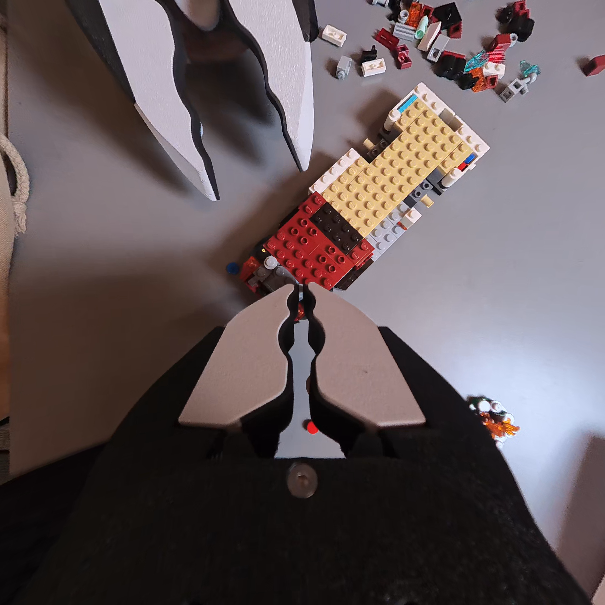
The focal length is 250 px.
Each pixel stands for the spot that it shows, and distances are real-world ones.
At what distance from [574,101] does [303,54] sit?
218 mm

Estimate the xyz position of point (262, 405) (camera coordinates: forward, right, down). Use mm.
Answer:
(67, -11, 27)

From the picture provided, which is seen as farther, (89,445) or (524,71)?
(524,71)

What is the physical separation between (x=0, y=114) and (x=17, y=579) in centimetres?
30.1

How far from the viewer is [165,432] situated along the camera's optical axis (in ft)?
0.202

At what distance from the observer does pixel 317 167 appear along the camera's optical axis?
0.610 ft

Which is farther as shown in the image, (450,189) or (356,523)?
(450,189)

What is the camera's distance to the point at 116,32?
0.112 m

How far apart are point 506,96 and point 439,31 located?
0.229 feet

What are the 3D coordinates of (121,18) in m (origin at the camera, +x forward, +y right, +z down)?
(0.111, -0.079, -0.124)

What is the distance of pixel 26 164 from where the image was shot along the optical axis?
182 millimetres

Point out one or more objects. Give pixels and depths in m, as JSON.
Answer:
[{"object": "model", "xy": [376, 183], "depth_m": 0.164}]

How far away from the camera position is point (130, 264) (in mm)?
179

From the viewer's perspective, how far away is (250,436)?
68 mm

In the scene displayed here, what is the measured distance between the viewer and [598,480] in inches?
6.89

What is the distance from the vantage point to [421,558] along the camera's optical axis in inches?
1.58

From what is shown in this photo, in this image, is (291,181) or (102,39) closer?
(102,39)

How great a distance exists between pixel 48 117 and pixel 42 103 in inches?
0.47
